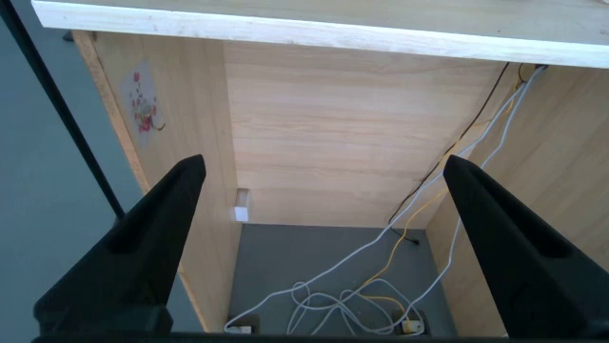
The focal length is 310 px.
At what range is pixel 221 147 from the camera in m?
0.747

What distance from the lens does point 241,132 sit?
881 mm

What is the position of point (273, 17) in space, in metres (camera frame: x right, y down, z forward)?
(-0.022, -0.109, 0.214)

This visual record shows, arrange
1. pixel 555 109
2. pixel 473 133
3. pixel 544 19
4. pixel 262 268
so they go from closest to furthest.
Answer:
pixel 544 19 < pixel 555 109 < pixel 473 133 < pixel 262 268

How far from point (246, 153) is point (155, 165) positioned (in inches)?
22.05

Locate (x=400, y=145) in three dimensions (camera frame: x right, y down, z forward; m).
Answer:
(0.275, -0.103, 0.939)

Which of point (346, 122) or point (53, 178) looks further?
point (53, 178)

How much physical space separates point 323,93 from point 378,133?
207 mm

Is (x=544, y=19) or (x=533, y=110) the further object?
(x=533, y=110)

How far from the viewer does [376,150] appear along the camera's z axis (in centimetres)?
95.1

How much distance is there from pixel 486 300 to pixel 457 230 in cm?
22.1

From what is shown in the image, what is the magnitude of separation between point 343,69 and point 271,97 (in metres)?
0.189

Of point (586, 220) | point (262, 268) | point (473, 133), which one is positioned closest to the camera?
point (586, 220)

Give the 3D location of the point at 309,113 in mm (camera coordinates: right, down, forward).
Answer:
(10, -177, 849)

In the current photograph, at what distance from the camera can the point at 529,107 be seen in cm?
76.7

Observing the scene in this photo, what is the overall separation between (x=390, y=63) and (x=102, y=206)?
0.924 metres

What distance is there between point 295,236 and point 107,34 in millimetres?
958

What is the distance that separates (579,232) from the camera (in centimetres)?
64.6

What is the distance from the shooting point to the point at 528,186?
76.6cm

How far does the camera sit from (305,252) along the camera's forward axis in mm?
1131

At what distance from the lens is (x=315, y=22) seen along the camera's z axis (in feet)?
0.701

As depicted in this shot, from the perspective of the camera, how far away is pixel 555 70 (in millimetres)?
711

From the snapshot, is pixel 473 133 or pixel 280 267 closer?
pixel 473 133
